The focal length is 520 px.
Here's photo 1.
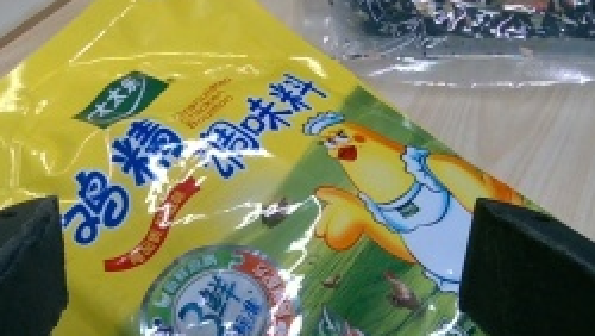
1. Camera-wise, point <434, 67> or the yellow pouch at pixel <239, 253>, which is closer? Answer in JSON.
{"estimate": "yellow pouch at pixel <239, 253>"}
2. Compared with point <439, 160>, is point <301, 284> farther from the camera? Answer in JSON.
{"estimate": false}
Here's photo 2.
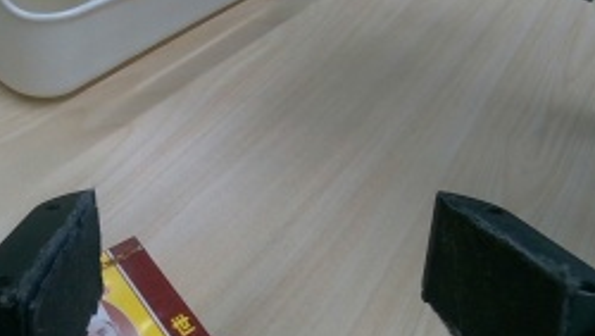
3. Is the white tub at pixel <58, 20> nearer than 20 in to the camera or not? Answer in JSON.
{"estimate": true}
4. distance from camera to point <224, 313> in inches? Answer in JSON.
{"estimate_in": 7.4}
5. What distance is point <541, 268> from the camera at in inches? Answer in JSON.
{"estimate_in": 3.1}
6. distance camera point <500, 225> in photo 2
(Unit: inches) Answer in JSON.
{"estimate_in": 3.6}
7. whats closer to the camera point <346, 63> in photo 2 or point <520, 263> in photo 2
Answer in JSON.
{"estimate": "point <520, 263> in photo 2"}
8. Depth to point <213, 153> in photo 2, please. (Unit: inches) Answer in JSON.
{"estimate_in": 9.4}
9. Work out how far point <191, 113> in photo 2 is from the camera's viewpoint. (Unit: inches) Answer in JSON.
{"estimate_in": 9.9}
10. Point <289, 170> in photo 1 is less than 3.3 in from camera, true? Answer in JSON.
{"estimate": false}
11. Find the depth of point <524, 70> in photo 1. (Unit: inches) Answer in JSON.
{"estimate_in": 10.3}
